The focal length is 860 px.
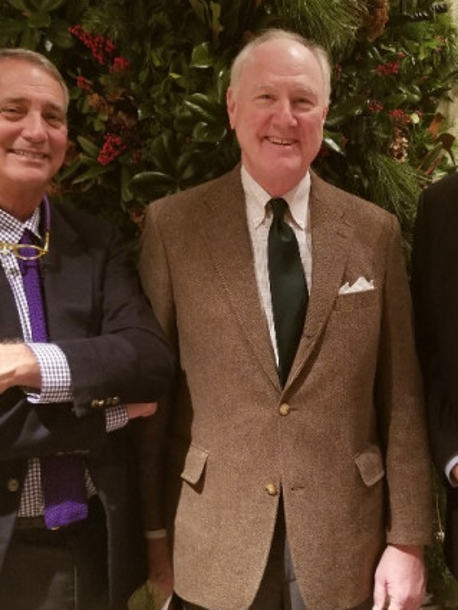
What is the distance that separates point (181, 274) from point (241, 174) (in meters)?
0.24

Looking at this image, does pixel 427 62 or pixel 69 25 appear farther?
pixel 427 62

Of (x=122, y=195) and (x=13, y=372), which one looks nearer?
(x=13, y=372)

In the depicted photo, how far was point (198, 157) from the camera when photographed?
208 cm

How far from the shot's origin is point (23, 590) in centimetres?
155

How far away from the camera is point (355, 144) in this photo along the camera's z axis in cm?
221

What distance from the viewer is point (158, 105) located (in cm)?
208

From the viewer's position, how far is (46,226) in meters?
1.65

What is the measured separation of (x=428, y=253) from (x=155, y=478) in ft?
2.38

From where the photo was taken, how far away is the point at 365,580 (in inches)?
65.6

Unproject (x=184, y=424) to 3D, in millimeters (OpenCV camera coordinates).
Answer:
(-88, 237, 1716)

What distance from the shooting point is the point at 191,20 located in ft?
6.78

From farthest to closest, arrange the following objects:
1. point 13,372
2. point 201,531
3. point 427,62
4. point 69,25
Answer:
point 427,62, point 69,25, point 201,531, point 13,372

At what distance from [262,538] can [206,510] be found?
123 millimetres

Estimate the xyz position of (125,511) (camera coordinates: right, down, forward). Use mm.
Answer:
(-193, 388, 1628)

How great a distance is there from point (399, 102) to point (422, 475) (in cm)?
108

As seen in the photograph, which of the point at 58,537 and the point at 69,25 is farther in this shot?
the point at 69,25

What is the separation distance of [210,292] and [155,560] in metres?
0.56

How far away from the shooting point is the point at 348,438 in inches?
64.4

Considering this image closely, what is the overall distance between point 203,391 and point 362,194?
2.76 ft

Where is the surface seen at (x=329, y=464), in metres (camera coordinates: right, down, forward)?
(0.19, 0.30, 1.62)

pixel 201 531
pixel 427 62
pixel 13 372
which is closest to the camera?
pixel 13 372

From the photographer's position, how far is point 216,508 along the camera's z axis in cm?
163
